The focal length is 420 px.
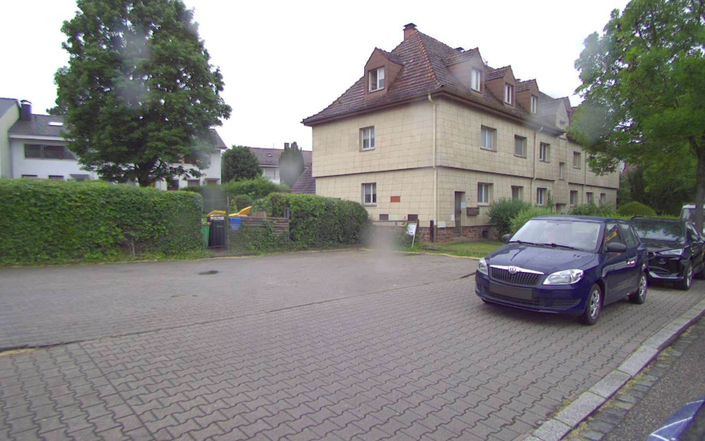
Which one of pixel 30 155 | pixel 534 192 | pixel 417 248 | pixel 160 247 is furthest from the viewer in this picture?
pixel 30 155

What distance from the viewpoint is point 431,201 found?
1847 cm

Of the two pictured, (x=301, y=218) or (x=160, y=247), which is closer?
(x=160, y=247)

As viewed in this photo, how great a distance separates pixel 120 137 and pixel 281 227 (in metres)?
17.3

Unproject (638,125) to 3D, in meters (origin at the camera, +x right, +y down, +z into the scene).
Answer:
(8.97, -2.86, 13.93)

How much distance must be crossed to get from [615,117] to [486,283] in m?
10.8

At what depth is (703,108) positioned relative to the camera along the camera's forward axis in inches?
523

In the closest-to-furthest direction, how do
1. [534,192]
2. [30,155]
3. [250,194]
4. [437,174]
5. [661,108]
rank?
[661,108] < [437,174] < [534,192] < [250,194] < [30,155]

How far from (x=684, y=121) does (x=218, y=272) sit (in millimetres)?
12910

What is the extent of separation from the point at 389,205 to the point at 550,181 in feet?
42.3

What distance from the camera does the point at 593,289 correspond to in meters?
5.96

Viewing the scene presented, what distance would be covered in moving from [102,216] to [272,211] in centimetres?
661

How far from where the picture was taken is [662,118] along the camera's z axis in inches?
499

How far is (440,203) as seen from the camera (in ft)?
59.7

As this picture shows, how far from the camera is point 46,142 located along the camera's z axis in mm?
36291

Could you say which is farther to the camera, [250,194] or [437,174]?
[250,194]

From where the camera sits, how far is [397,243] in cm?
1796

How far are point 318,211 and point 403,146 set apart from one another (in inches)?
209

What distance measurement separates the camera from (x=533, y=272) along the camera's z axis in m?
5.87

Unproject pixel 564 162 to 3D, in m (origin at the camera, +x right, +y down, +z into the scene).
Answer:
(14.01, -3.68, 29.03)

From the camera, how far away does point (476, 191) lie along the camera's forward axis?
20.4 m

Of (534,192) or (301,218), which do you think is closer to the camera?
(301,218)

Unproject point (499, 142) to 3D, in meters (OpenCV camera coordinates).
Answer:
(7.32, -3.77, 21.67)
